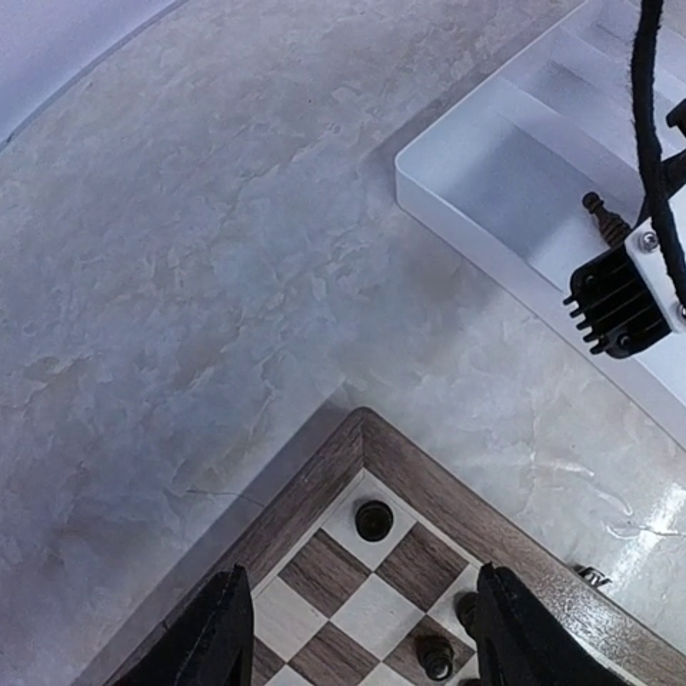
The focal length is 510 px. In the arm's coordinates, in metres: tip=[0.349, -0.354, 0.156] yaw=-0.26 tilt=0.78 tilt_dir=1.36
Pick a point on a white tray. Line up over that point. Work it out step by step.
White tray: at (499, 175)
Where the gripper would land: (375, 546)
Offset right in the image ≈ 0.081 m
Offset up in the image ≈ 0.203 m
Image right, in the arm's axes = (cos(yaw), sin(yaw)) = (cos(-0.26), sin(-0.26)) = (0.966, -0.257)
Image up, in the arm's axes = (-sin(yaw), cos(yaw)) = (0.257, 0.966)
Move = offset right × image right + offset up × image up = 0.081 × (0.966, -0.257) + 0.203 × (0.257, 0.966) = (0.130, 0.175) m
New position = tip + move = (0.349, -0.354) + (0.130, 0.175) = (0.479, -0.179) m
Distance to move = √(0.130² + 0.175²) = 0.218 m
Lined up before the move (within 0.02 m)? 0.218 ≥ 0.02, so no
